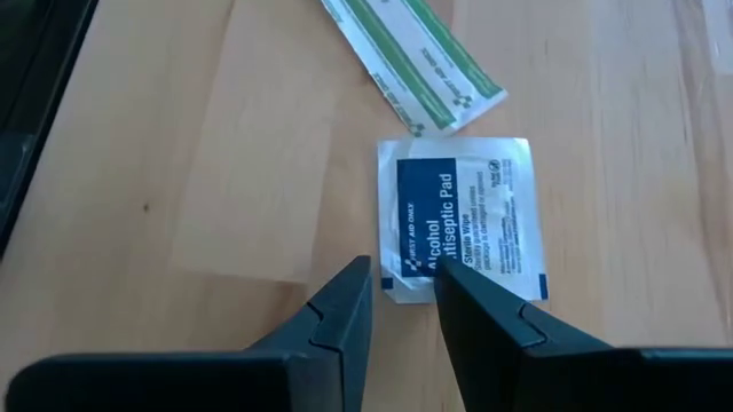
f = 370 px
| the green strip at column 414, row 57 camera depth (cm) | 12.5 |
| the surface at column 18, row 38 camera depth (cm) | 12.2 |
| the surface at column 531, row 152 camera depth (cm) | 11.7 |
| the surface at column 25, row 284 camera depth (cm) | 10.5 |
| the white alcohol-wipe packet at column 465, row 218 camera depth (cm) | 11.0 |
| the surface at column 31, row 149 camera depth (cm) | 11.2 |
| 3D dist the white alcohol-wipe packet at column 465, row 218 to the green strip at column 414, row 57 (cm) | 5.7 |
